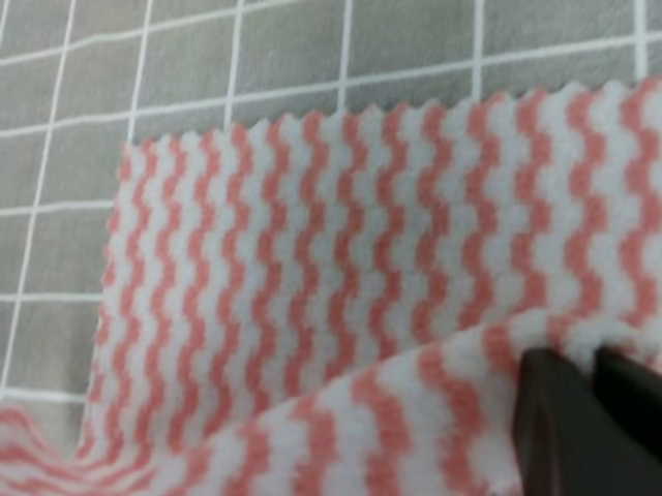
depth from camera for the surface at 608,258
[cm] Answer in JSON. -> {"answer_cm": 17.5}
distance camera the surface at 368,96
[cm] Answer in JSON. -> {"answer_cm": 21.9}
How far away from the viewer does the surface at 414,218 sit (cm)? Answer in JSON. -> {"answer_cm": 20.1}
